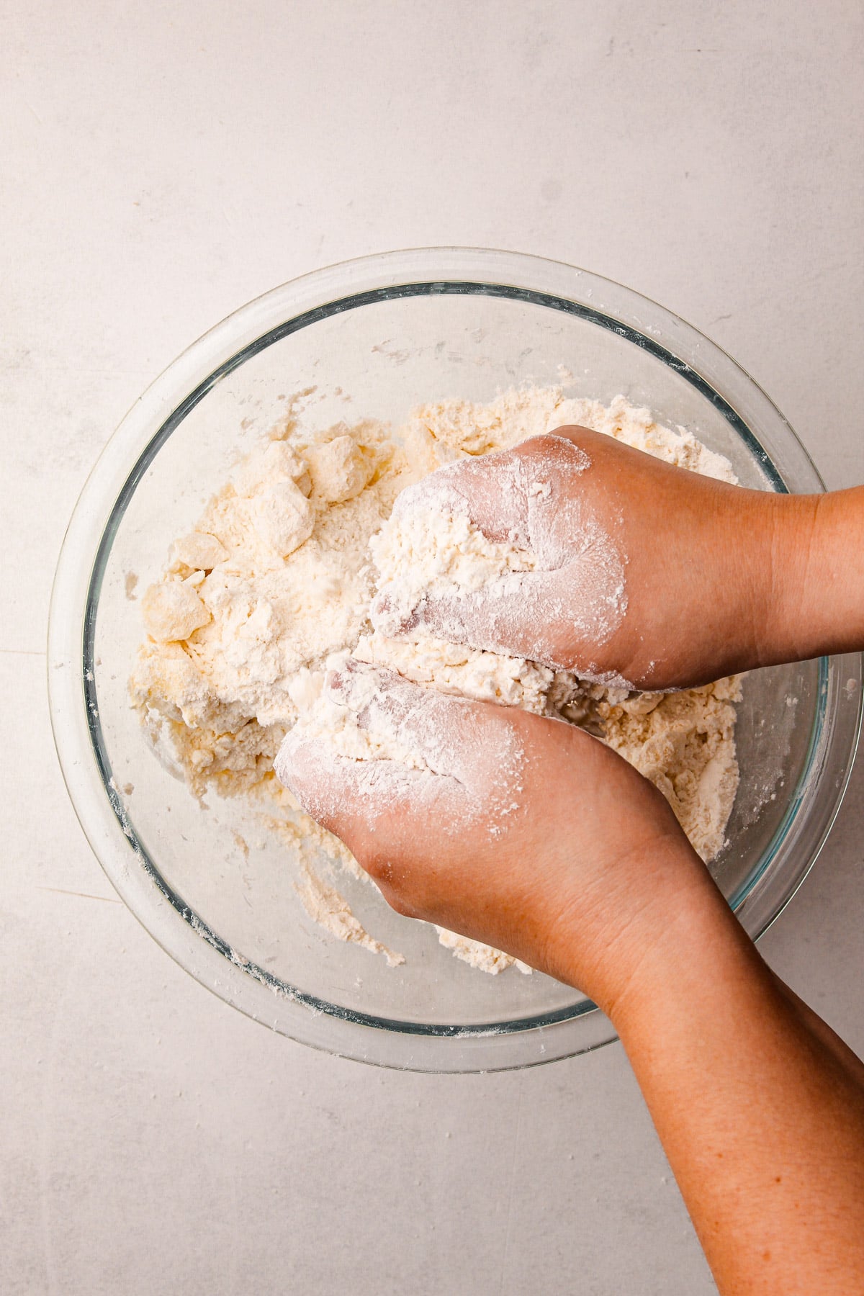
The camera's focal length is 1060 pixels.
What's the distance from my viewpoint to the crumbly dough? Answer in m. Around 0.34 meters
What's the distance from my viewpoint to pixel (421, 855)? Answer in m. Around 0.29 meters
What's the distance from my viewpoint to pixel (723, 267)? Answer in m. Around 0.42 meters
